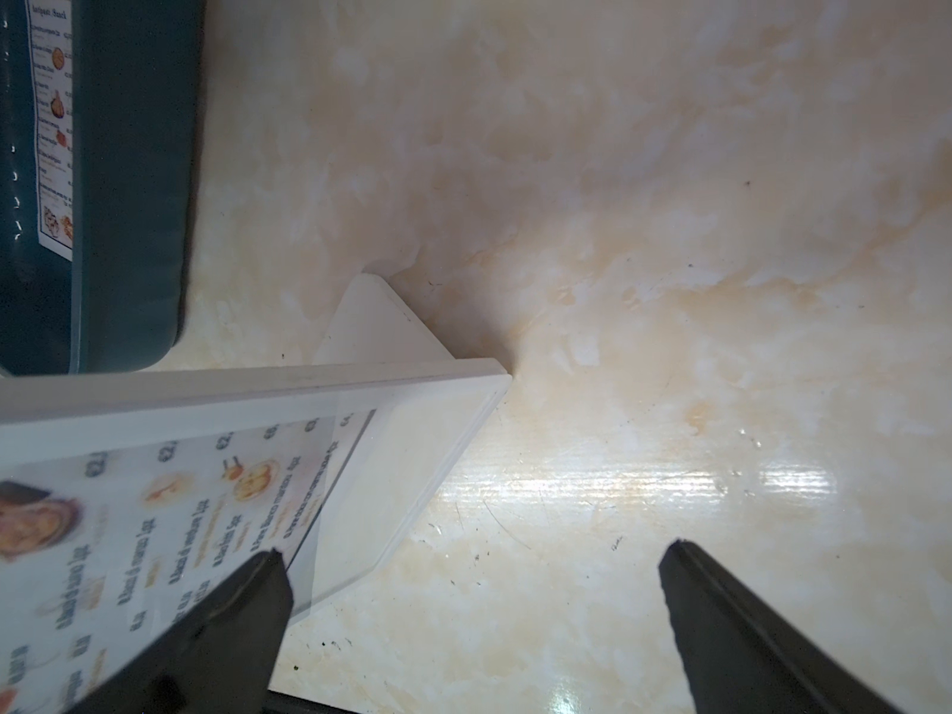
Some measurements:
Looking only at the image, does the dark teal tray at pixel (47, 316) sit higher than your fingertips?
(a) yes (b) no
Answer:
(a)
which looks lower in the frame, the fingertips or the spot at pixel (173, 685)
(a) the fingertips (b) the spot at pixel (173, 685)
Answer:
(b)
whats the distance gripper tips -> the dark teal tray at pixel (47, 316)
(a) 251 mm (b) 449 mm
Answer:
(b)
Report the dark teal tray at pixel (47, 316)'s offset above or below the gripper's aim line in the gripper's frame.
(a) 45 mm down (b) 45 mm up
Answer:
(a)
